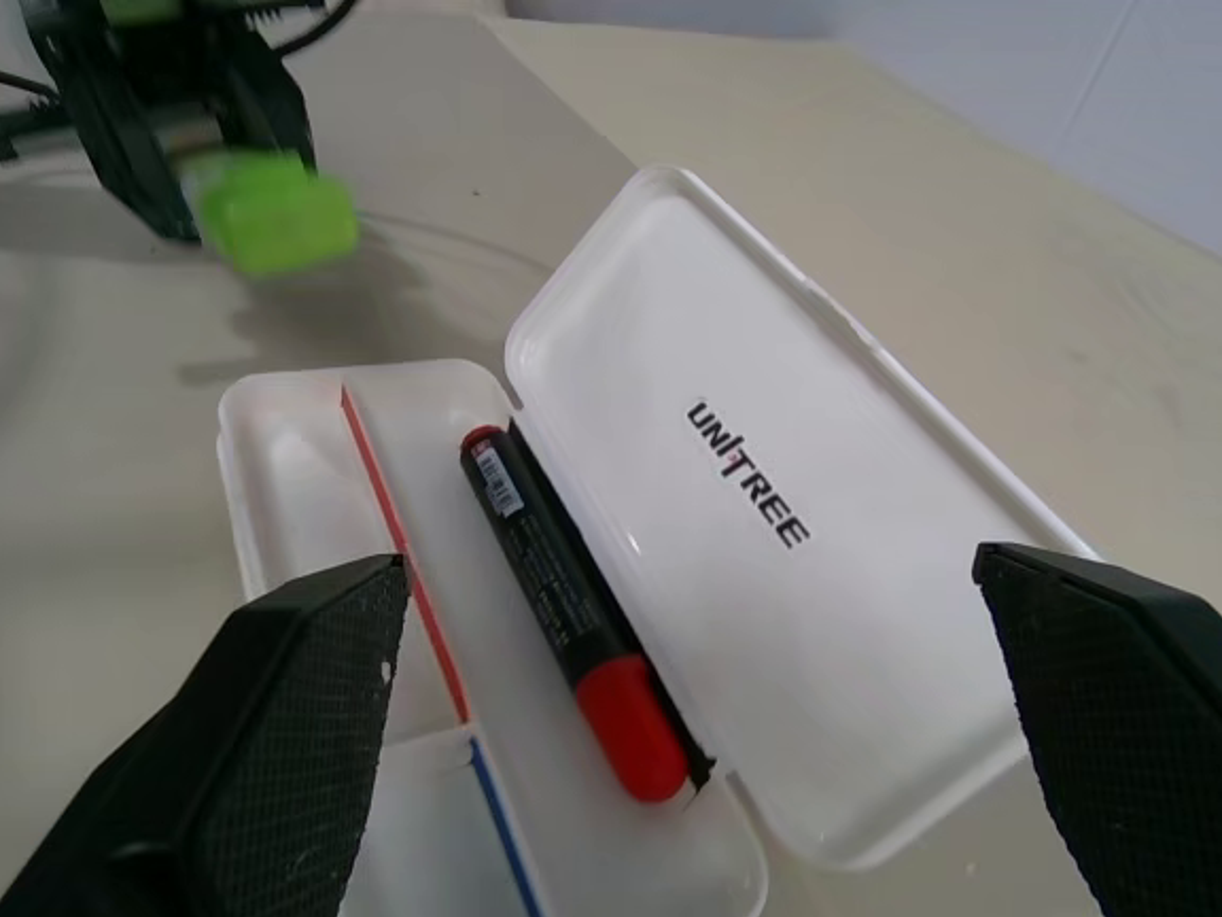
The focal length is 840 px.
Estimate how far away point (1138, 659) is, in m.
0.070
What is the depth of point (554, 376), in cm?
24.5
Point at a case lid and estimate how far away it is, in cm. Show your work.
Position in the image: (779, 504)
Endpoints: (648, 650), (913, 378)
Size in pixels = √((913 − 648)² + (650 − 378)²) = 380 px
Actual size ≈ 8.4 cm
Depth = focal length × actual size ÷ size in pixels = 840 × 8.4 ÷ 380 = 18.6 cm
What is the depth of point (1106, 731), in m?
0.074
